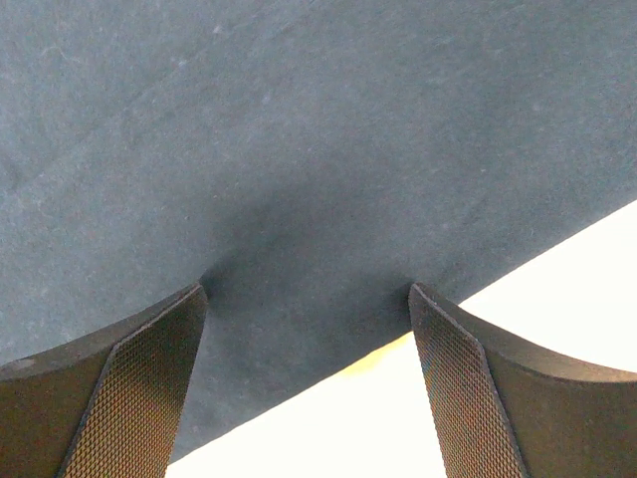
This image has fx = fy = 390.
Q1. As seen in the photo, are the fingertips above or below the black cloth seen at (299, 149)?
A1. below

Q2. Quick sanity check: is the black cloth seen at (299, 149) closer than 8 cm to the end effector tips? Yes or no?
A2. yes

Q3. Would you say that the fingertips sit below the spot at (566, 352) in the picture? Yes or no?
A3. no

